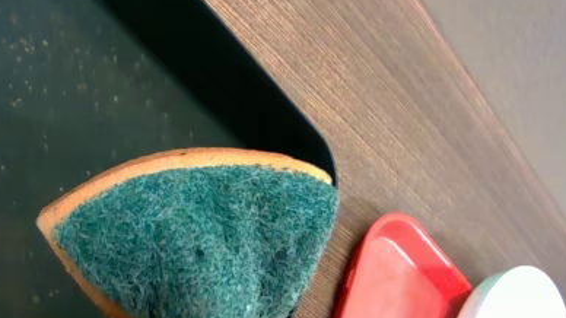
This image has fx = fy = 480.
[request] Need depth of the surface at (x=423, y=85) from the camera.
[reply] Somewhere near 41.9 centimetres.
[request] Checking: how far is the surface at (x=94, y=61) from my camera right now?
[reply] Approximately 19.5 centimetres.
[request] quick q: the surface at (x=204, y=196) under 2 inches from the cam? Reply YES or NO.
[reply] NO
